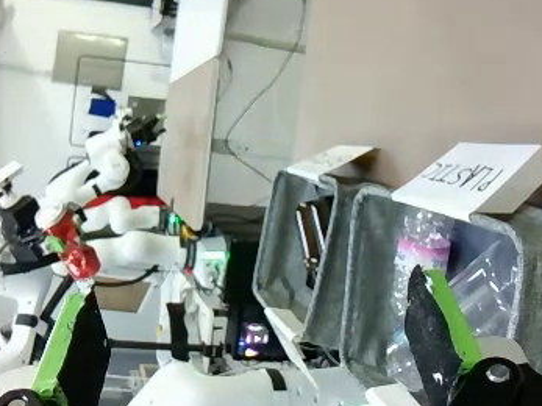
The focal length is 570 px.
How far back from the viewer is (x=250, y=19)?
321.3 centimetres

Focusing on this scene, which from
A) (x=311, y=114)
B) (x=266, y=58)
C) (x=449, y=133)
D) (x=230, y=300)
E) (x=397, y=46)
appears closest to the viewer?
(x=449, y=133)

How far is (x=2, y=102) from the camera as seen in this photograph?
5364 mm

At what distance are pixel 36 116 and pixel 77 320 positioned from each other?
5911 millimetres

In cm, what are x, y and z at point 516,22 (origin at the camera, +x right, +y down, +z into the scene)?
(25.4, -17.9, 52.5)

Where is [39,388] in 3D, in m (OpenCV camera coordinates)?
(-0.049, 0.040, 0.110)

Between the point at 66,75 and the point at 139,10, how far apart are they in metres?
1.04

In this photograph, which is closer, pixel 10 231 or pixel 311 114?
pixel 10 231

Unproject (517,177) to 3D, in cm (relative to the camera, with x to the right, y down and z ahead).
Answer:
(20.7, -1.9, 44.7)

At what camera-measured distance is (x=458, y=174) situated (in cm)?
50.9

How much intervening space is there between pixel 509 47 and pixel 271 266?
0.56m

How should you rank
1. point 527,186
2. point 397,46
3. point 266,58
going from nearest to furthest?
point 527,186 → point 397,46 → point 266,58

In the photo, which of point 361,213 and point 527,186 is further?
point 361,213

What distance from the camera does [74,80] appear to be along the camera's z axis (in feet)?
18.23

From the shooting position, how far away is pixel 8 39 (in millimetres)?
5315

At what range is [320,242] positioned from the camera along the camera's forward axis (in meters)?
0.85

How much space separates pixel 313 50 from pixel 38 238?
1.984ft

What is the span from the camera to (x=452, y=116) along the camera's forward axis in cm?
63.6

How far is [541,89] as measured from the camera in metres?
0.49

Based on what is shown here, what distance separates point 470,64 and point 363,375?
0.37 m

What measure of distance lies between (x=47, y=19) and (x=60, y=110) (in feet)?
3.22

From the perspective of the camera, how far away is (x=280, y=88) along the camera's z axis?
10.333 feet

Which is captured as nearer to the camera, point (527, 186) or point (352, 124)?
point (527, 186)
